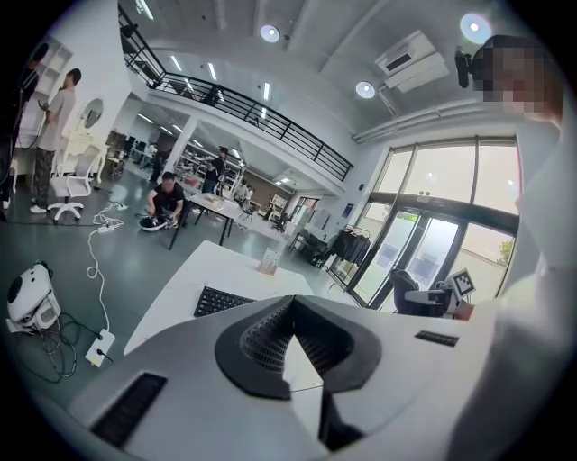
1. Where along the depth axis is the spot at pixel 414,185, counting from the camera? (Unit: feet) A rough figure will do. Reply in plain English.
In camera coordinates, the spot at pixel 414,185 has a depth of 8 ft.
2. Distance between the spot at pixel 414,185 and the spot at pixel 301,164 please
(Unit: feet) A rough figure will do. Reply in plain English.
The direct distance between the spot at pixel 414,185 and the spot at pixel 301,164 works out to 10 ft.
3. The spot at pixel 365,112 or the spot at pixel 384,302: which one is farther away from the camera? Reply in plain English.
For the spot at pixel 365,112 versus the spot at pixel 384,302, the deeper object is the spot at pixel 365,112.
